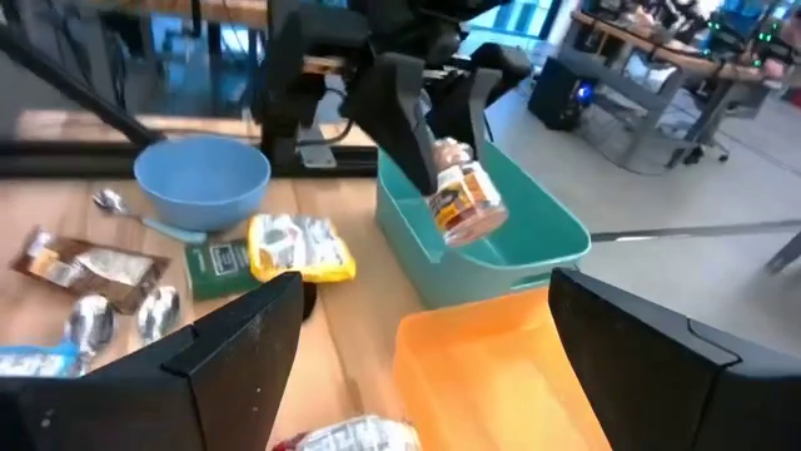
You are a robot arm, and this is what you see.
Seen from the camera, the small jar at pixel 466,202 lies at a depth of 23.6 cm.
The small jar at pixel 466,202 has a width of 3.8 cm.
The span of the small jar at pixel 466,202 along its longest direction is 6.4 cm.
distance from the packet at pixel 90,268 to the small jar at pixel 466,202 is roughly 39.7 cm
